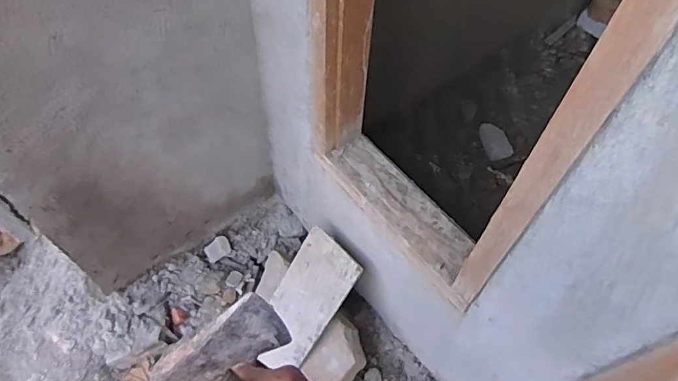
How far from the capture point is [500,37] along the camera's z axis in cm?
170.8

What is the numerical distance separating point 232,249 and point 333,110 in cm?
71.1

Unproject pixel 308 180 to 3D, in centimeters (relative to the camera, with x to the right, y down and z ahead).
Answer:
(-8.1, -2.6, 124.7)

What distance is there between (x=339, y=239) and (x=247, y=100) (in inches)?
16.87

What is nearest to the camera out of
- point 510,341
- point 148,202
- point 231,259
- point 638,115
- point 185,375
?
point 185,375

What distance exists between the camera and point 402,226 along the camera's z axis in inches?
38.63

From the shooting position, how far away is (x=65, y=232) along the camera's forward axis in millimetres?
1075

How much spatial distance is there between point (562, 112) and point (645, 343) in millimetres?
312

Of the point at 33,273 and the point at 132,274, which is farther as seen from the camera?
the point at 33,273

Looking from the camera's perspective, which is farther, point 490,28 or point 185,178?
point 490,28

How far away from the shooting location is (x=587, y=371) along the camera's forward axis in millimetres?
725

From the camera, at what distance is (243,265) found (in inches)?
58.73

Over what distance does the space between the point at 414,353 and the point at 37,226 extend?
96.5 cm

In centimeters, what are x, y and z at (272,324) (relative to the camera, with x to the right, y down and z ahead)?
(-4.7, 9.4, 34.0)

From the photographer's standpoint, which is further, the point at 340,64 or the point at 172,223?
the point at 172,223

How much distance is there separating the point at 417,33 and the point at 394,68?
0.140 meters

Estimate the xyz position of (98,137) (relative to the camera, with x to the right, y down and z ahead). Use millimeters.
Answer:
(-481, -106, 945)

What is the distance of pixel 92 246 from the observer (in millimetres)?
1169

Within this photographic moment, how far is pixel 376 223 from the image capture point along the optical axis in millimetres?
1037

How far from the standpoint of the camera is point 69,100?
2.798ft

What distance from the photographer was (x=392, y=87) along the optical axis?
172.8cm

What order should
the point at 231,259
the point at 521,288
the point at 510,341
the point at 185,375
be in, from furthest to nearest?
the point at 231,259 > the point at 510,341 > the point at 521,288 > the point at 185,375

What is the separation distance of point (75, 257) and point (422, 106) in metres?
1.233
